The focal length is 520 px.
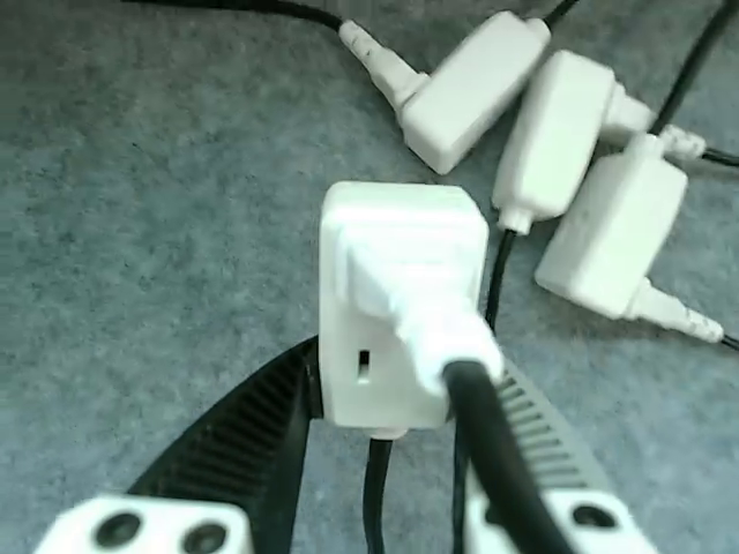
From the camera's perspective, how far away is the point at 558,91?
154 millimetres

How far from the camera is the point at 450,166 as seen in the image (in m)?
0.172

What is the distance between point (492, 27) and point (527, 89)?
0.022 metres

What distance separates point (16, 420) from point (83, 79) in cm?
12.8

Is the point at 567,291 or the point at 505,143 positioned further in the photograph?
the point at 505,143

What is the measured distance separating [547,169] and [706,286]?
0.073 metres

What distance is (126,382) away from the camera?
0.186 m

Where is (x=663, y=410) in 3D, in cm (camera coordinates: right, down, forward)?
(9.7, 4.4, 17.3)

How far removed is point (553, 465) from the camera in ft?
0.279

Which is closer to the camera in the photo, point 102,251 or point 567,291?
point 567,291

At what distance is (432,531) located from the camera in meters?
0.174

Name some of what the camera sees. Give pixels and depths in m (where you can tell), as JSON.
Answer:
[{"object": "white two-prong plug", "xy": [420, 306]}, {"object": "white socket block", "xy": [388, 247], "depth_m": 0.099}]

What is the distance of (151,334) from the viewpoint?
0.612 feet

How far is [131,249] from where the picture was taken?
19.0 centimetres

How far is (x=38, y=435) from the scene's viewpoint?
0.186 metres

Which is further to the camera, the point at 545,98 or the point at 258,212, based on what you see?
the point at 258,212

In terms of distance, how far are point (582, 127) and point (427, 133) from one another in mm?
45

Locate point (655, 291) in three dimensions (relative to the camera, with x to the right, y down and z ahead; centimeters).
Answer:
(8.3, 0.4, 15.2)
